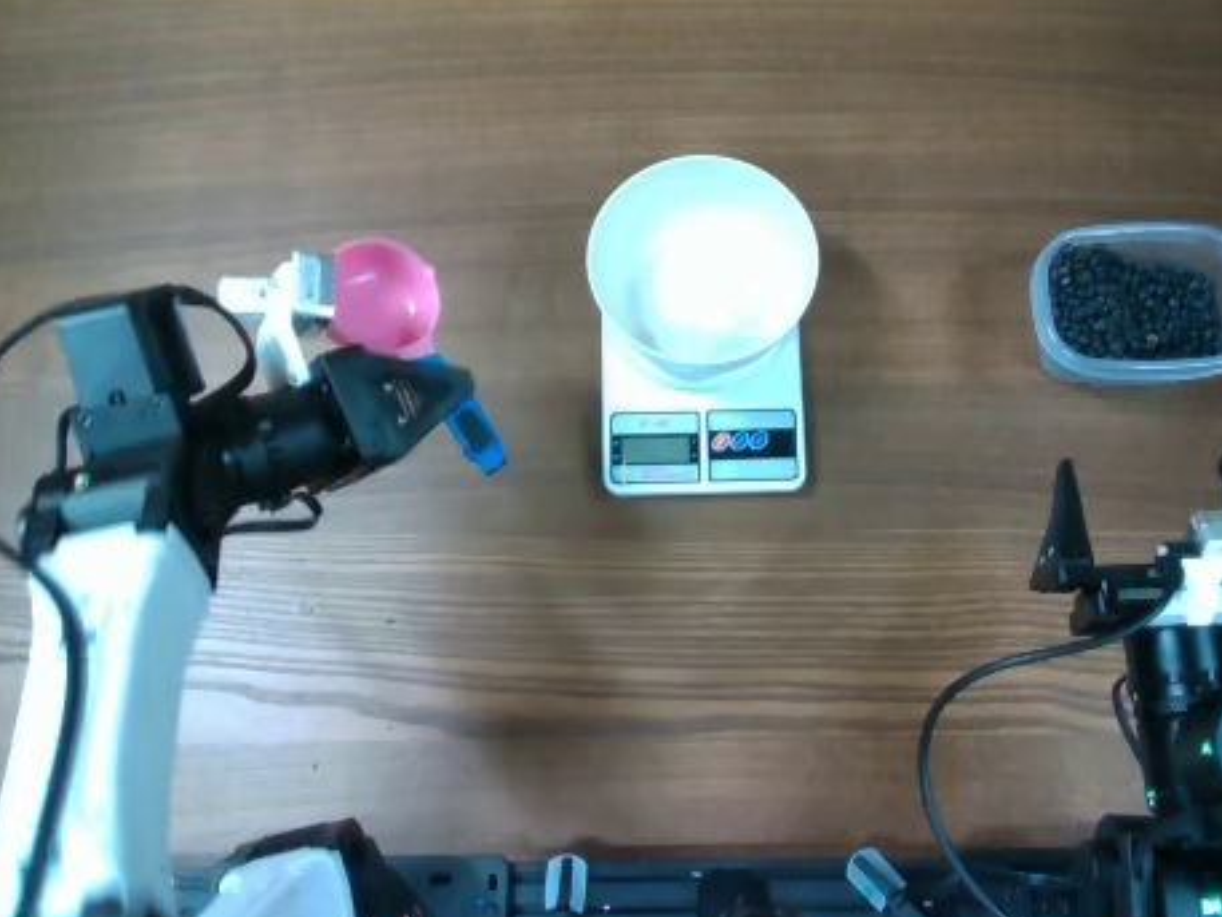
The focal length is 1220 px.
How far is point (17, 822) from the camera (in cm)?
44.0
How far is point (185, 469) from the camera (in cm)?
56.9
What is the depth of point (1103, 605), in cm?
67.8
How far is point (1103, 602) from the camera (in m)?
0.679
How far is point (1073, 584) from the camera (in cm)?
70.4
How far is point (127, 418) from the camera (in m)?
0.601
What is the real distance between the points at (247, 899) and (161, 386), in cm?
25.8
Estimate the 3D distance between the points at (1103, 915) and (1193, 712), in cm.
16.5
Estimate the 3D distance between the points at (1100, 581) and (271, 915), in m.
0.466
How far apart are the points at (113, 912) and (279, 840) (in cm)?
31.0
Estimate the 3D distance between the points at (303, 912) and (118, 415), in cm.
26.9
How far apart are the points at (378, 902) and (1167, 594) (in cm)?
48.2
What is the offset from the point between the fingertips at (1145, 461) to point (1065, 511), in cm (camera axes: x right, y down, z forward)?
-5.9, 2.9, -3.1
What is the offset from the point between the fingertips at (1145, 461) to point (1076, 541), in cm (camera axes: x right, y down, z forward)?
-5.7, 4.5, -4.6
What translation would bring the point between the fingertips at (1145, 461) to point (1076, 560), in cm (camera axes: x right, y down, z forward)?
-6.0, 5.5, -5.4
